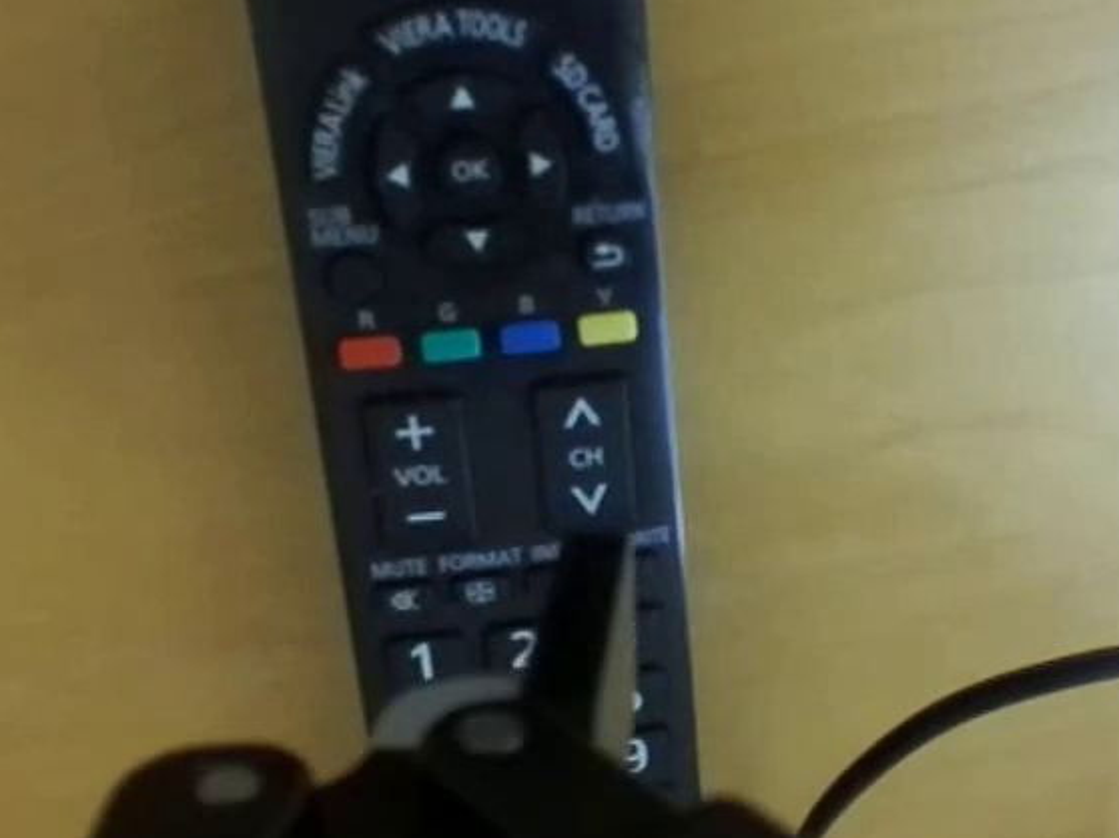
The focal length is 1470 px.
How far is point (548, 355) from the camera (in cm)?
20.1
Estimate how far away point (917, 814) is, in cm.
26.9
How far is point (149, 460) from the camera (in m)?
0.22
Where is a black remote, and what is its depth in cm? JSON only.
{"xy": [482, 289], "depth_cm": 19.6}
